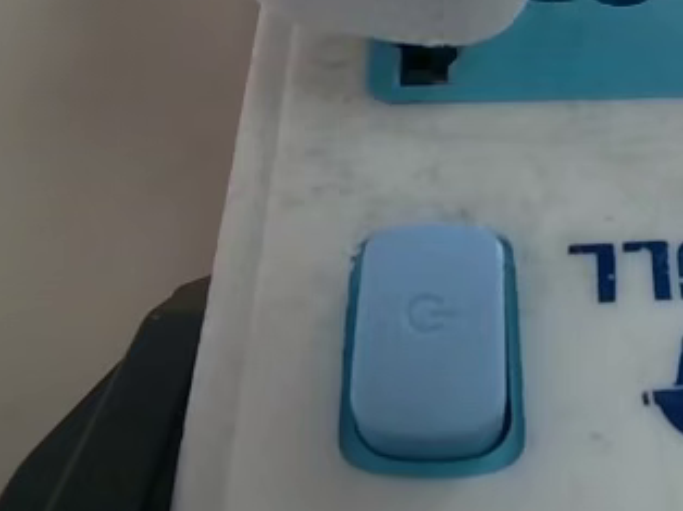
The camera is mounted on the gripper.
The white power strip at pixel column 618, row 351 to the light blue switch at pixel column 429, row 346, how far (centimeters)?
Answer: 1.4 cm.
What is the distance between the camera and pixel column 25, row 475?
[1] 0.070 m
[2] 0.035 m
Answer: 1
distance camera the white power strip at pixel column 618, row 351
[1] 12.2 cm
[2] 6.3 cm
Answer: 2
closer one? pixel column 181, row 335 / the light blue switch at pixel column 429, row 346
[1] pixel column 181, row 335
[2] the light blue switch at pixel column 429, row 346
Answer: 2
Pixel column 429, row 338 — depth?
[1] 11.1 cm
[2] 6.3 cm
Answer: 2
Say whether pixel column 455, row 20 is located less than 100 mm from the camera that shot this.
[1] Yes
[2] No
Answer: 1
